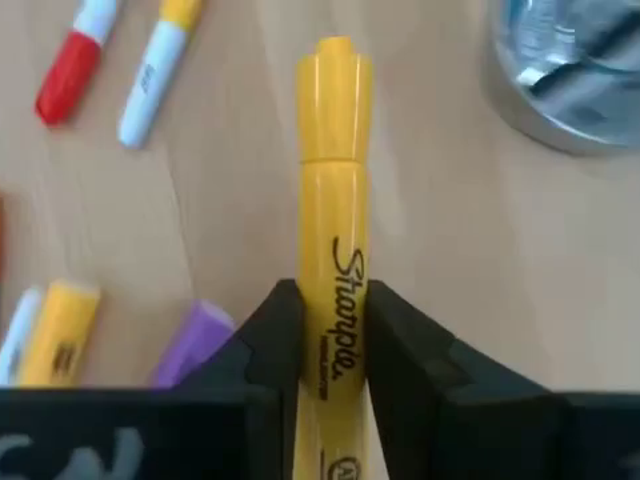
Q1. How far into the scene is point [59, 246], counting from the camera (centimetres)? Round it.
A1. From the lens, point [59, 246] is about 16 centimetres away.

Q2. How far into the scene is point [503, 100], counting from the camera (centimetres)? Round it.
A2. From the lens, point [503, 100] is about 19 centimetres away.

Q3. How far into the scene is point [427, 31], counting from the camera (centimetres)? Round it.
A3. From the lens, point [427, 31] is about 19 centimetres away.

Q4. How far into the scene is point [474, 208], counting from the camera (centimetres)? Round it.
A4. From the lens, point [474, 208] is about 19 centimetres away.

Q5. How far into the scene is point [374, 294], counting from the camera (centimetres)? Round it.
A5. From the lens, point [374, 294] is about 10 centimetres away.

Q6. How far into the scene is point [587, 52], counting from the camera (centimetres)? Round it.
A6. From the lens, point [587, 52] is about 18 centimetres away.

